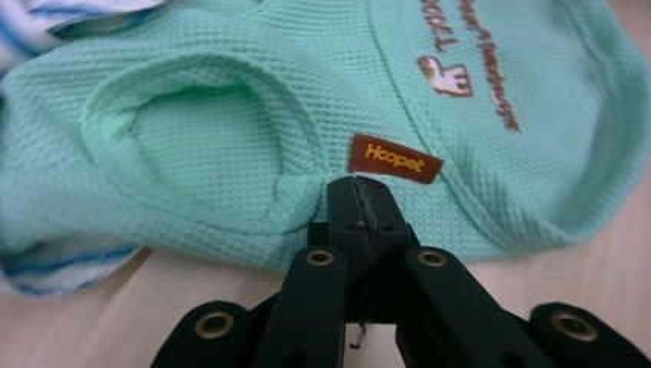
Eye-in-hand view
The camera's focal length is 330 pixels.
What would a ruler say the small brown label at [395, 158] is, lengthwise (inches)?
1
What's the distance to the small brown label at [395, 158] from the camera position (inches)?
4
